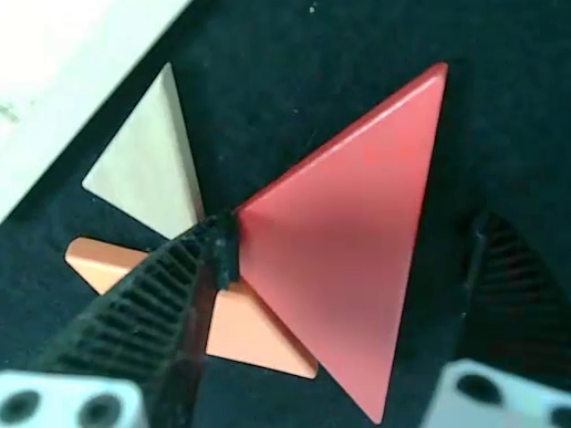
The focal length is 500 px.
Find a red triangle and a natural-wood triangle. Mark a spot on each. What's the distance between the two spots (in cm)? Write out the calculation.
Red triangle: at (363, 197), depth ≈ 10.9 cm
Natural-wood triangle: at (147, 164), depth ≈ 11.5 cm
Offset across the image ≈ 4.9 cm
Depth offset = 11.5 - 10.9 = 0.6 cm
Total distance = √(offset across the image² + depth offset²) = √(4.9² + 0.6²) = 4.9 cm
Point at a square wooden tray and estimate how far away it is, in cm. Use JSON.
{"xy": [76, 108], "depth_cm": 10.6}
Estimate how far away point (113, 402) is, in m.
0.07
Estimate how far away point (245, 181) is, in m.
0.12
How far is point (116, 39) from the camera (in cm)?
9.7
